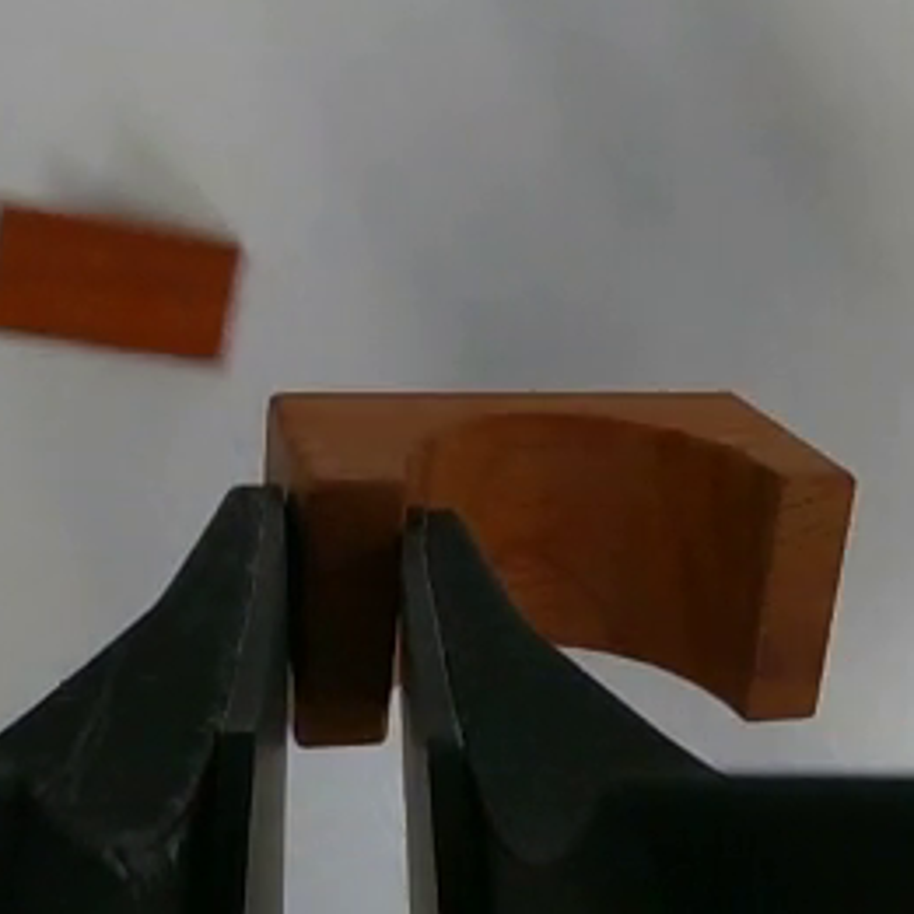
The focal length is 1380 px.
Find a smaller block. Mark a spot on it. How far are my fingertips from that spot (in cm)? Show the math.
Where the fingertips would meet: pixel (339, 542), depth ~ 14.9 cm
Smaller block: pixel (103, 281), depth ~ 30.7 cm
Ahead = object depth - fingertip depth = 30.7 - 14.9 = 15.8 cm
Right of the fingertips ~ -5.5 cm
Down from the fingertips ~ -3.5 cm
Straight-line distance = sqrt(ahead**2 + right**2 + down**2) = sqrt(15.8**2 + (-5.5)**2 + (-3.5)**2) = 17.1 cm
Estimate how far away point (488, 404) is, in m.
0.165
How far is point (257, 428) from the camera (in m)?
0.316
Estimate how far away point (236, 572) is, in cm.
11.9
